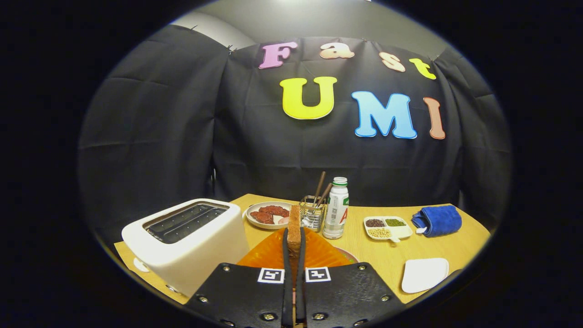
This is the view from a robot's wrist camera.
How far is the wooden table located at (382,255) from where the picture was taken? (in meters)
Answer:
Around 0.245 meters.
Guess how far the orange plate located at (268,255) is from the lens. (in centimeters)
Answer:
Close to 8.6 centimeters.
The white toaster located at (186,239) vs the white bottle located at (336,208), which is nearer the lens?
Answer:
The white toaster is in front.
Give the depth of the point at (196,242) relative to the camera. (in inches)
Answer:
4.5 inches.
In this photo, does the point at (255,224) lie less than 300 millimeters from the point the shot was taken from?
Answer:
No.
